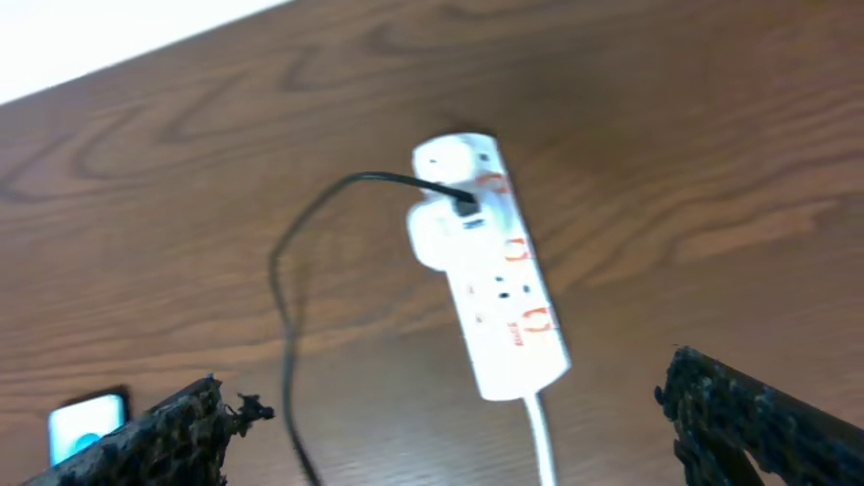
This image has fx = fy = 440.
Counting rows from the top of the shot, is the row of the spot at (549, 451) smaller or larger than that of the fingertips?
larger
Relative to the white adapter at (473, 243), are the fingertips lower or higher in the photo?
lower
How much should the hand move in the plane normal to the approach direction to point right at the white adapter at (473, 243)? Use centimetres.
right: 3.0, down: 5.9
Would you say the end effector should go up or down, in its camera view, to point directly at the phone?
down
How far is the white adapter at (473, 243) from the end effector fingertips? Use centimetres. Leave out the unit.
21.9
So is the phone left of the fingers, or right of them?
left
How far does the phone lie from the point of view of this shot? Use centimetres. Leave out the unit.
38.4
